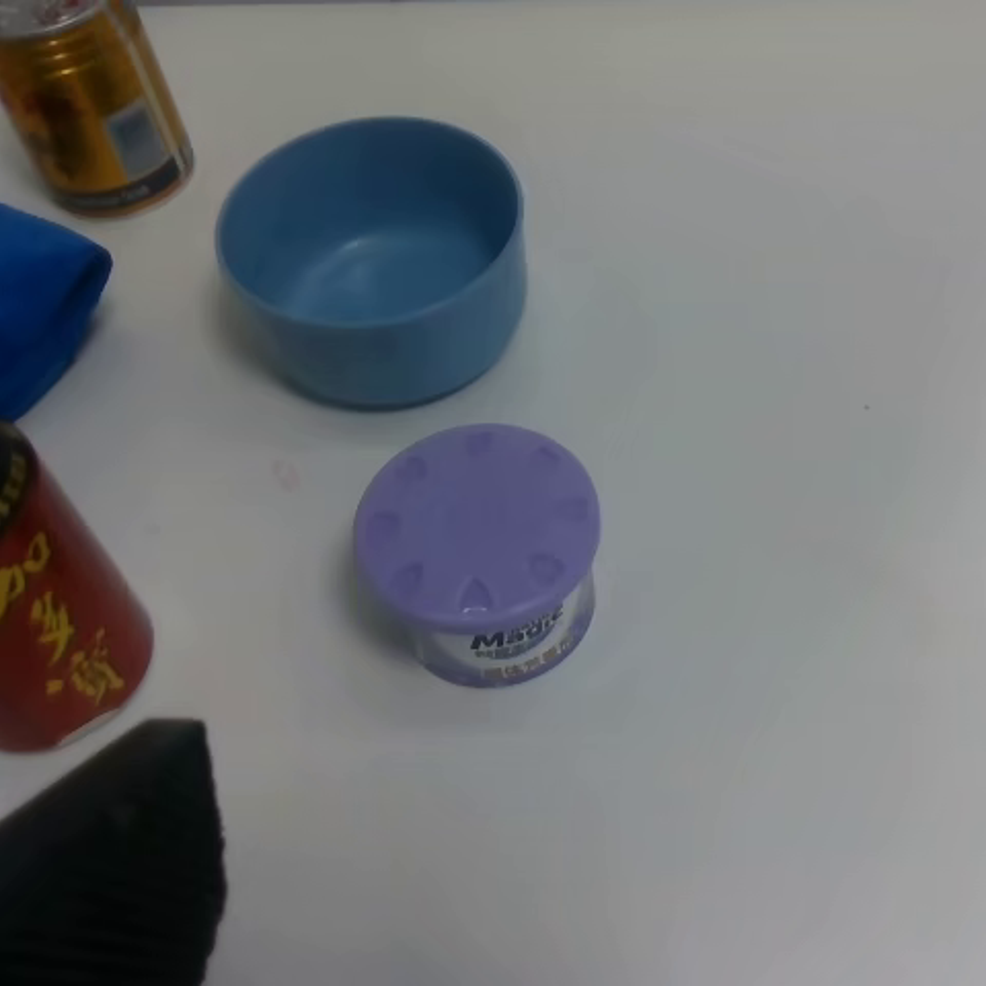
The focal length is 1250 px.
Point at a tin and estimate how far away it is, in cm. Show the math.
Pixel: (479, 551)
Edges: (477, 426), (477, 687)
Apparent span = 687 - 426 = 261 px
Physical span ~ 8.5 cm
Distance from the camera = focal length * physical span / apparent span = 1250 * 8.5 / 261 = 40.7 cm
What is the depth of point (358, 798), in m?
0.39
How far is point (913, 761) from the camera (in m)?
0.40
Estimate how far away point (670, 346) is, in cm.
51.5
